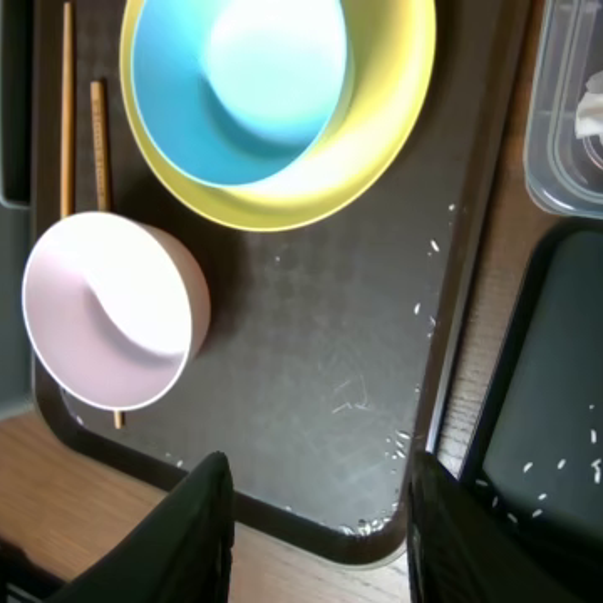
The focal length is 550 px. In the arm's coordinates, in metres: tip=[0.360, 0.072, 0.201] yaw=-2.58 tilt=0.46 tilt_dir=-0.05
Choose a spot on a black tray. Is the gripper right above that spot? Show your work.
Black tray: at (305, 392)
Going straight down, the gripper lands at: (465, 303)
Error right in the picture ≈ -0.092 m
Error up in the picture ≈ -0.064 m
Picture right, in the arm's axes = (cos(yaw), sin(yaw)) = (cos(-2.58), sin(-2.58)) = (-0.846, -0.533)
Picture up, in the arm's axes = (-sin(yaw), cos(yaw)) = (0.533, -0.846)
Move = error right × picture right + error up × picture up = -0.092 × (-0.846, -0.533) + (-0.064) × (0.533, -0.846) = (0.044, 0.103) m
Goal = tip + move = (0.360, 0.072) + (0.044, 0.103) = (0.404, 0.175) m
Length of the move = √(0.044² + 0.103²) = 0.112 m
Lined up (within 0.02 m)? 0.112 ≥ 0.02, so no
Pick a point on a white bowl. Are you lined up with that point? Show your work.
White bowl: at (114, 298)
Going straight down, the gripper lands at: (465, 303)
Error right in the picture ≈ -0.229 m
Error up in the picture ≈ -0.014 m
Picture right, in the arm's axes = (cos(yaw), sin(yaw)) = (cos(-2.58), sin(-2.58)) = (-0.846, -0.533)
Picture up, in the arm's axes = (-sin(yaw), cos(yaw)) = (0.533, -0.846)
Move = error right × picture right + error up × picture up = -0.229 × (-0.846, -0.533) + (-0.014) × (0.533, -0.846) = (0.186, 0.134) m
Goal = tip + move = (0.360, 0.072) + (0.186, 0.134) = (0.546, 0.206) m
Length of the move = √(0.186² + 0.134²) = 0.229 m
Lined up (within 0.02 m)? 0.229 ≥ 0.02, so no
